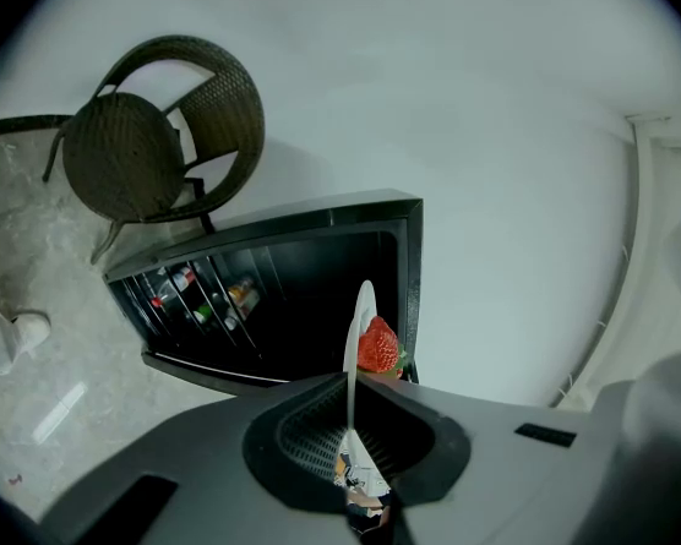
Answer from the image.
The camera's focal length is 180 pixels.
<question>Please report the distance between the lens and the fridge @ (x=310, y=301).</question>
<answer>Depth: 62.1 centimeters.</answer>
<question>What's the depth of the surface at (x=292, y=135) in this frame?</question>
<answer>About 66.7 centimeters from the camera.</answer>
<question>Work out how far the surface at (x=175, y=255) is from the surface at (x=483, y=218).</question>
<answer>Around 99.9 centimeters.</answer>
